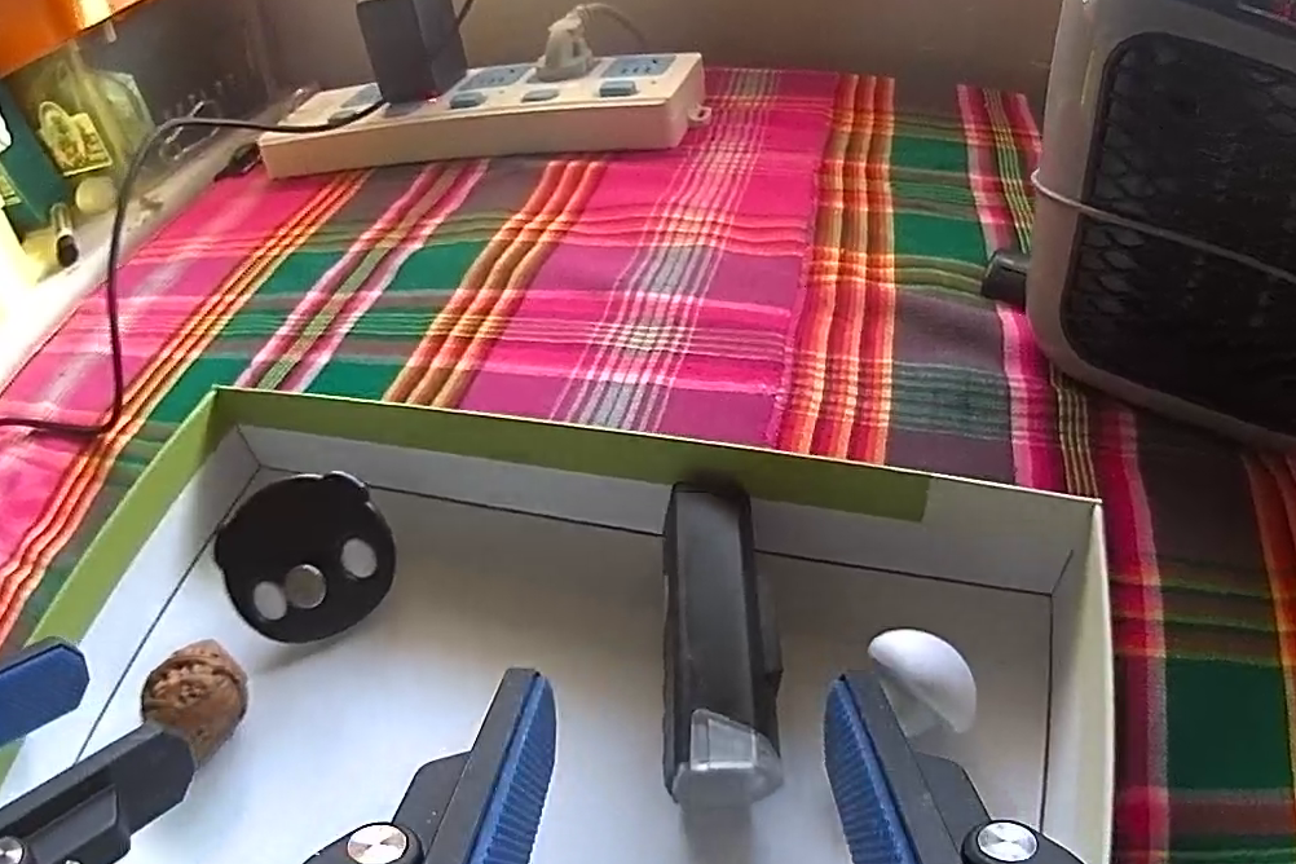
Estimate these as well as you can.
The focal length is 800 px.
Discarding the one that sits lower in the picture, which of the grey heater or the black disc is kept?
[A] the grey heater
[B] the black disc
[A] the grey heater
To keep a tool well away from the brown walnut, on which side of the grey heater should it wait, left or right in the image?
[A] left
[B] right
[B] right
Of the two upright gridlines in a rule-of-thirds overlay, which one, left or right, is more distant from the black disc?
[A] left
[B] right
[B] right
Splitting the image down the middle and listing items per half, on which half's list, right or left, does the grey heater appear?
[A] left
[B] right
[B] right
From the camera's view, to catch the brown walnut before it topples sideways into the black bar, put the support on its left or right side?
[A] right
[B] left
[A] right
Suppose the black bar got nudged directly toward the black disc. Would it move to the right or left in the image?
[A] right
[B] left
[B] left
